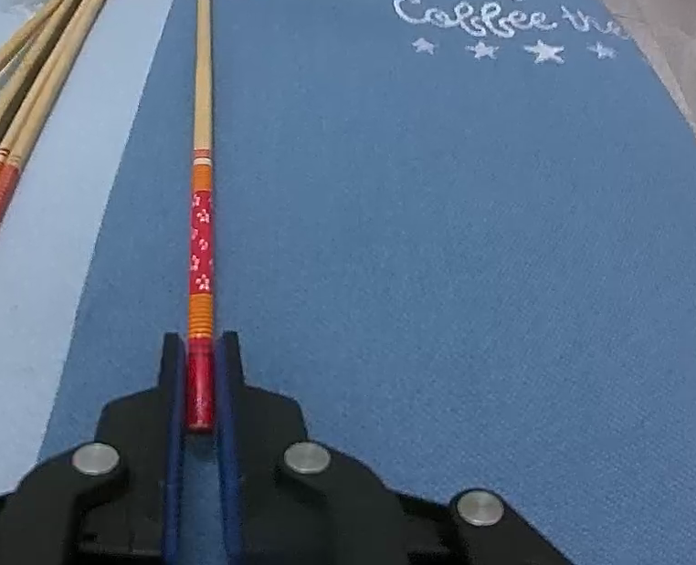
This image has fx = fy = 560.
Which is nearer to us in this shot, the point at (499, 318) or the point at (294, 414)? Reply in plain English.
The point at (294, 414) is nearer the lens.
Which is nearer to us in this shot, the point at (377, 507) or the point at (148, 152)? Reply in plain English.
The point at (377, 507) is nearer the lens.
Estimate, in the real 3D scene, the distance from the point at (622, 216) to the point at (377, 507). Reply in plain English.
It comes to 14.1 centimetres.
Does the point at (622, 216) fall at a range of less than 7 centimetres from the camera?
No.
the camera and the point at (568, 248) less than 20 centimetres apart?
Yes.
the depth at the point at (11, 212)? Reply in plain English.
That's 15.7 centimetres.
Length of the straight line joining the point at (11, 212) and the point at (568, 248)? Reply in plain English.
The distance is about 17.8 centimetres.
